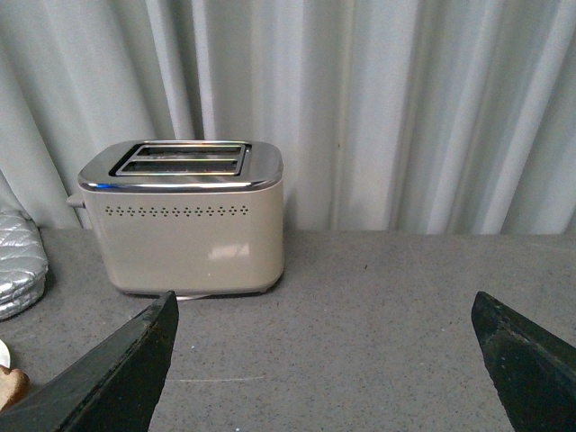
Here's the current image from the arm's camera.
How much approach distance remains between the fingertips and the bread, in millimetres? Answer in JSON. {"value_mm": 149}
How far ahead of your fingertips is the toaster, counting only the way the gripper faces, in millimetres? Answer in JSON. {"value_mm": 296}
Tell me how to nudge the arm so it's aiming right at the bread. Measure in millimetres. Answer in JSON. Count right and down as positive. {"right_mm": -281, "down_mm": 247}
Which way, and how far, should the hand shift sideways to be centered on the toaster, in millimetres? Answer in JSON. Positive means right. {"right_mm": -132}
